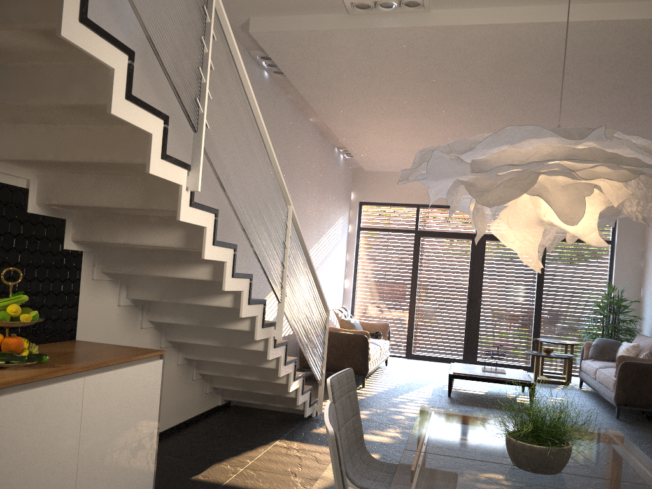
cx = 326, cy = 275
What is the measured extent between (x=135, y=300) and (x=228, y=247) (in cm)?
108

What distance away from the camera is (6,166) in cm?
277

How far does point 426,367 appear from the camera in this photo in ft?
31.7

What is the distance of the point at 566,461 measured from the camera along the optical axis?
2.06 metres

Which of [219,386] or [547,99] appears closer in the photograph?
[219,386]

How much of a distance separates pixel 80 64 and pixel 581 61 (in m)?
4.27

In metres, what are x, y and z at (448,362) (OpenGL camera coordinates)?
(2.26, -1.61, -10.40)

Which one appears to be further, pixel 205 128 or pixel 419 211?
pixel 419 211

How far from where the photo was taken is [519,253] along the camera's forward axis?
2097 millimetres

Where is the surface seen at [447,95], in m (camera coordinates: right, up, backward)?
(1.30, 1.92, -6.01)

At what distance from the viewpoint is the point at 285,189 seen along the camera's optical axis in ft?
13.1

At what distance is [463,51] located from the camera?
487cm

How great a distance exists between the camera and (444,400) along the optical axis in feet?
22.7

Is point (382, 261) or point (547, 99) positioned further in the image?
point (382, 261)

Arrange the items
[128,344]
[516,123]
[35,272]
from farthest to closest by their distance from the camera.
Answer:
[516,123]
[128,344]
[35,272]

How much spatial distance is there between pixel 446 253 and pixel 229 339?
275 inches

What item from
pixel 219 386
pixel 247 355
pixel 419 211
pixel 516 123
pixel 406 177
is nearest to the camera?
pixel 406 177

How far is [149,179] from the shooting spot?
282cm

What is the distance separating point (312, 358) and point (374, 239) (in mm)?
6003

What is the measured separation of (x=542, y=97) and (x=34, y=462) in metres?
5.60

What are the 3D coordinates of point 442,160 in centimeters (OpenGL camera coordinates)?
(40, 40, -194)

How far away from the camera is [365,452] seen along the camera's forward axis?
284 cm

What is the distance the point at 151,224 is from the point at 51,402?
114 centimetres
